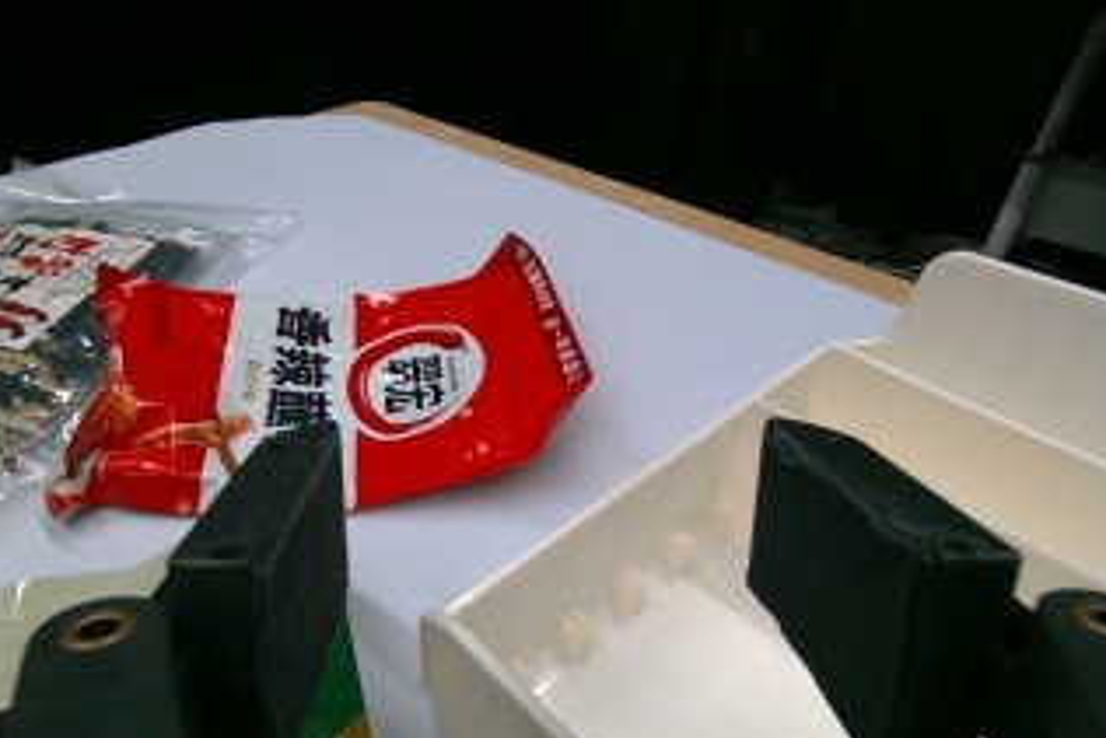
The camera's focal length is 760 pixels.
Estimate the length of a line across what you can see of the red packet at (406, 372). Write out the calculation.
Actual span: about 19.4 cm
Opposite edges: (95, 397), (587, 359)
Span in the image = sqrt((587 - 95)^2 + (397 - 359)^2) = 493 px
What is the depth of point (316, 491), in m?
0.084
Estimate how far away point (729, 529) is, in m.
0.265
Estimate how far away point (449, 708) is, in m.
0.154
